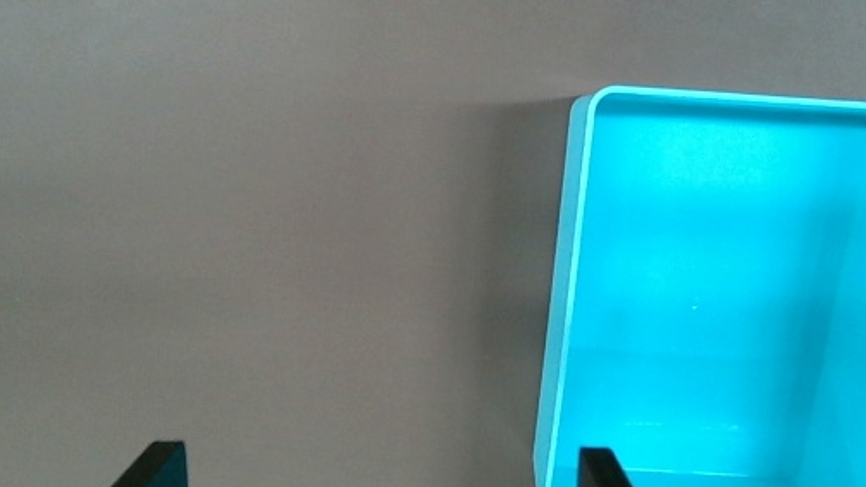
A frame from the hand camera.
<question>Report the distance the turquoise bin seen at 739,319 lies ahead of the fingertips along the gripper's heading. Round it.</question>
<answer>35 centimetres</answer>
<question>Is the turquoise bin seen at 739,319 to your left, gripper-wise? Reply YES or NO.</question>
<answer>NO</answer>
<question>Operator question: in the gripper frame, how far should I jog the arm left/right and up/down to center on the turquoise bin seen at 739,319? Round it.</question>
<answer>right by 25 centimetres / down by 6 centimetres</answer>
